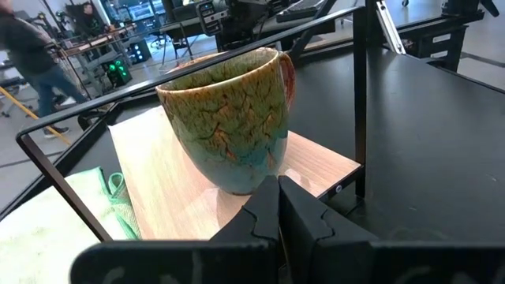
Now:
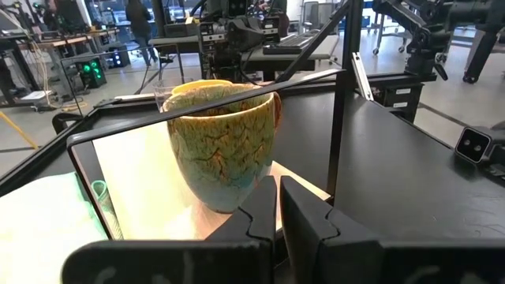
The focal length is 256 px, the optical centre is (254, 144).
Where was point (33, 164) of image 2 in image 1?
[64, 162]
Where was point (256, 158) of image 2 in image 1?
[265, 130]
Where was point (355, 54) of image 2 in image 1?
[380, 3]
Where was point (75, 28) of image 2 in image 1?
[96, 29]
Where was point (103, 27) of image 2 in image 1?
[121, 24]
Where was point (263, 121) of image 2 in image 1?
[268, 86]
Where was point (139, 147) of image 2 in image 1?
[154, 135]
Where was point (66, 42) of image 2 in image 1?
[90, 45]
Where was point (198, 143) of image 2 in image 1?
[195, 120]
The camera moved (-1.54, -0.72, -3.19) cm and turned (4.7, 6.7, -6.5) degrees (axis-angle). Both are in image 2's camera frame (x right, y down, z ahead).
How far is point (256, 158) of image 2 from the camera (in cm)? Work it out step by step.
In image 1: (265, 130)
Lens distortion: small
Corrected for the turn = (265, 130) rotated by (-4.7, -6.7, 6.5) degrees = (235, 151)
Disparity in x = 235 - 256 = -21 px
Pixels from centre = 235 - 254 = -19 px
Depth = (focal length * move right - pixels from centre * move ahead) / disparity = (256 * (-1.54) - (-19) * (-3.19)) / (-21) = (-394.24 - 60.61) / (-21) = -454.85 / (-21) = 21.7 cm
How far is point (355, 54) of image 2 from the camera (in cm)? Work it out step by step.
In image 1: (380, 3)
Lens distortion: small
Corrected for the turn = (380, 3) rotated by (-4.7, -6.7, 6.5) degrees = (353, 47)
Disparity in y = 47 - 54 = -7 px, too small to triangulate
Depth ~ 73.3 cm
